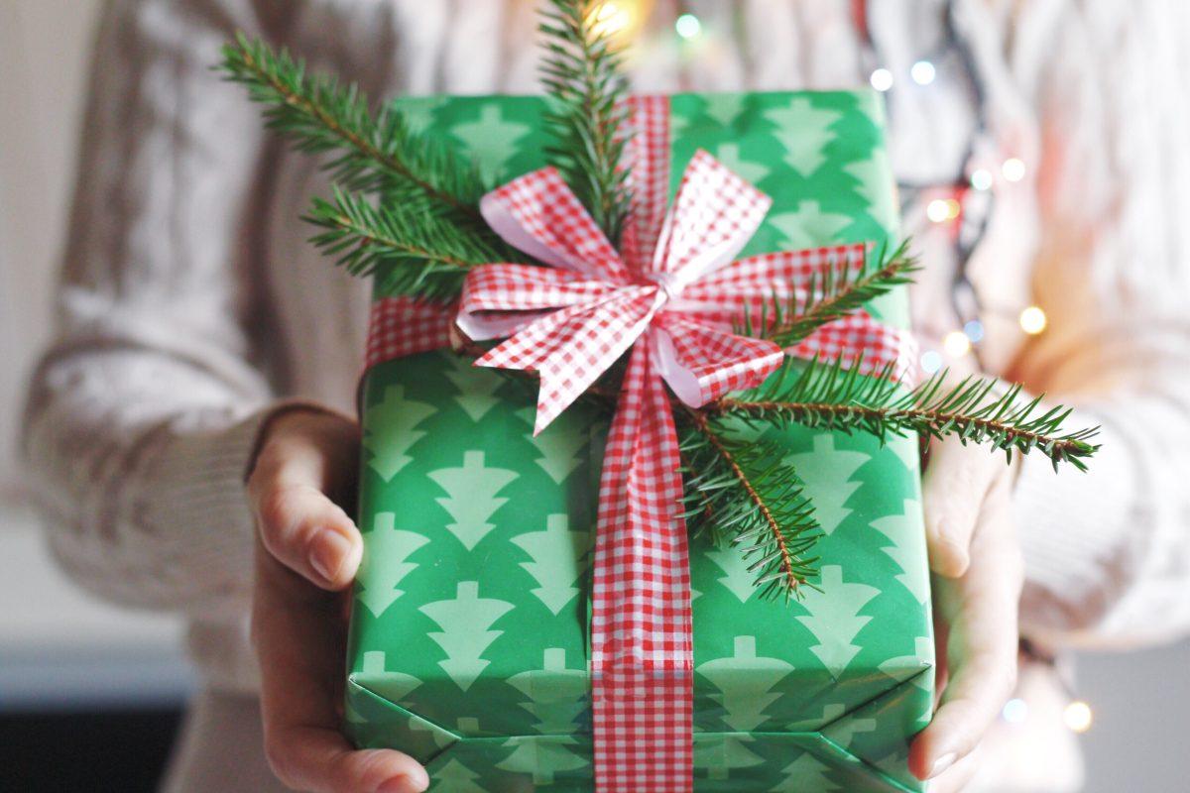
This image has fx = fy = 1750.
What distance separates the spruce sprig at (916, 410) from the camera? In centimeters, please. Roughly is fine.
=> Around 51 cm
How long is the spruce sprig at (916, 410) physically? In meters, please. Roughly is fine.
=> Around 0.11 m
